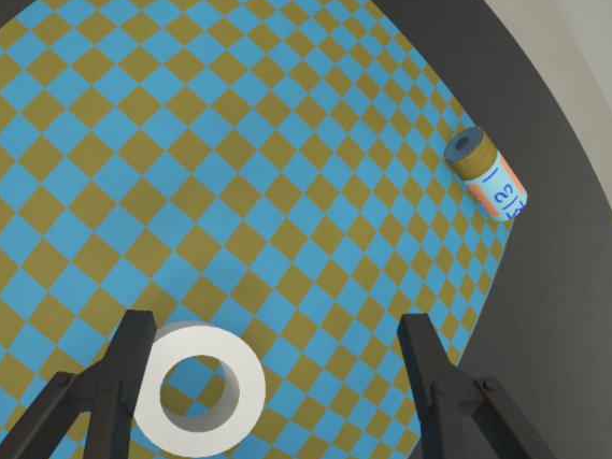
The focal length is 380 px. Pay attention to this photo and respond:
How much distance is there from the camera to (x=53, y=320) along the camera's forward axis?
12.3cm

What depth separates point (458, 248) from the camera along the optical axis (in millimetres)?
239

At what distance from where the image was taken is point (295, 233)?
180 mm

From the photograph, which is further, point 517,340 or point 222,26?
point 517,340

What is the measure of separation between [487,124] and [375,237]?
166 mm

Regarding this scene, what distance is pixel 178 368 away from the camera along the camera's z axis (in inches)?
5.72

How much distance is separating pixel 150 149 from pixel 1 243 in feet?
0.244

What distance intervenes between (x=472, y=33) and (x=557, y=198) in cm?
18.9

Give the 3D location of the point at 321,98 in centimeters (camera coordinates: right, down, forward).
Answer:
(0.9, -7.1, 19.8)

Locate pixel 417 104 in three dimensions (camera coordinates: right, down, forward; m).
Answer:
(0.075, -0.083, 0.237)

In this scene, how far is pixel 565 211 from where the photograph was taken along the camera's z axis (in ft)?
1.152

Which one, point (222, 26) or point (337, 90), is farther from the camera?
point (337, 90)

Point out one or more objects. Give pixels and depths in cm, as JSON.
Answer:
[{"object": "battery", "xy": [485, 173], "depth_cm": 22.2}]

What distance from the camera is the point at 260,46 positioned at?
0.183m

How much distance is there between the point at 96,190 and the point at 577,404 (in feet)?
1.725

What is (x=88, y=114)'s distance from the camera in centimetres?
13.8

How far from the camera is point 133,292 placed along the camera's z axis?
0.141 meters
